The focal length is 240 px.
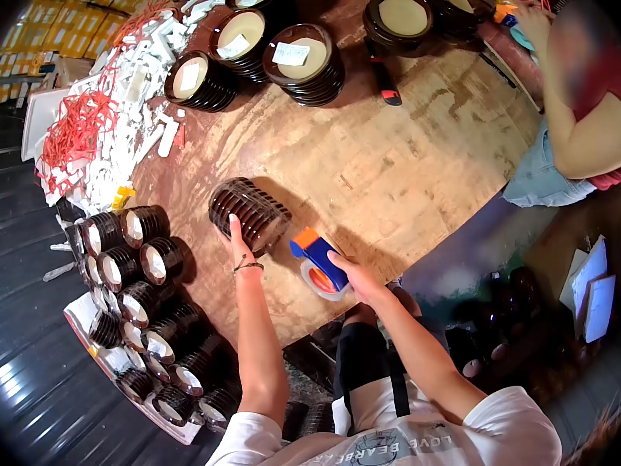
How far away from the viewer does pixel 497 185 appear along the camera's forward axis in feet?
1.58

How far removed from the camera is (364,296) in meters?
0.47

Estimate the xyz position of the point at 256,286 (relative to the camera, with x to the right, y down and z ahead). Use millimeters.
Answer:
(-112, 112, 482)

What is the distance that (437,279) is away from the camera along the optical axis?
1.26 meters

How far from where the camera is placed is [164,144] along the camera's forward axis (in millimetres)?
659

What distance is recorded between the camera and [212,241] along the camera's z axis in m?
0.71

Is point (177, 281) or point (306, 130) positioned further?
point (177, 281)

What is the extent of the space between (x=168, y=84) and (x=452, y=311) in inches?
69.57

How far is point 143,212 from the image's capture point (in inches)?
25.39

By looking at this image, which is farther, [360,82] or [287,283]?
[287,283]

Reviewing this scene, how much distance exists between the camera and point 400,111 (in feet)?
1.66

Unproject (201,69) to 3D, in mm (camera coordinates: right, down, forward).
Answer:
(-261, -394, 432)

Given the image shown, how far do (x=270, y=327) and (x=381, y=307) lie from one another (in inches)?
8.81

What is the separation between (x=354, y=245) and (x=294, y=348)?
47.2 cm

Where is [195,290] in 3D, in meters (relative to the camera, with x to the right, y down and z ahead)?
(-0.423, 0.210, 0.789)

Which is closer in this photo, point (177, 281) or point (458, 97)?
point (458, 97)

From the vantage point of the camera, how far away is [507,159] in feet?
1.50

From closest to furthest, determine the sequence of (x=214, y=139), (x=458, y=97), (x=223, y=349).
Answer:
(x=458, y=97), (x=214, y=139), (x=223, y=349)

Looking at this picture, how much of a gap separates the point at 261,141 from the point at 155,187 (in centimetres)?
45.4

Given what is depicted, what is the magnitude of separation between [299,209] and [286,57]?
0.38 meters

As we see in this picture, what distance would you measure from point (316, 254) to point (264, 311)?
6.28 inches

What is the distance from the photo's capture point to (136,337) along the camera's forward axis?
2.110 ft

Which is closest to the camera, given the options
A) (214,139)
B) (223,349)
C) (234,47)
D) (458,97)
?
(234,47)
